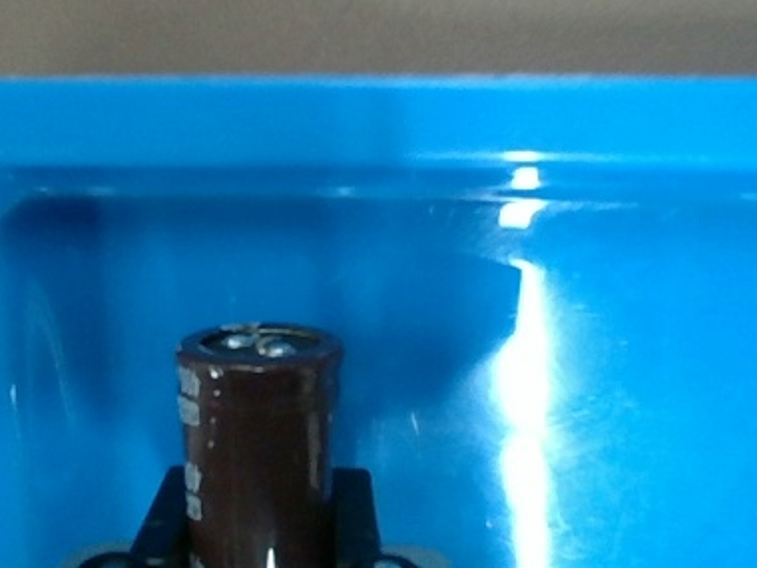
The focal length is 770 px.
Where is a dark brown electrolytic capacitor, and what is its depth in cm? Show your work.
Location: (257, 381)
Opposite edges: (188, 514), (327, 514)
Size in pixels = 327 - 188 = 139 px
True size ~ 2.5 cm
Depth = focal length * true size / size in pixels = 770 * 2.5 / 139 = 13.8 cm
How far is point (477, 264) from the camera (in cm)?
15.4
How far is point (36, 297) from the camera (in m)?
0.16
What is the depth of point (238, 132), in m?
0.12
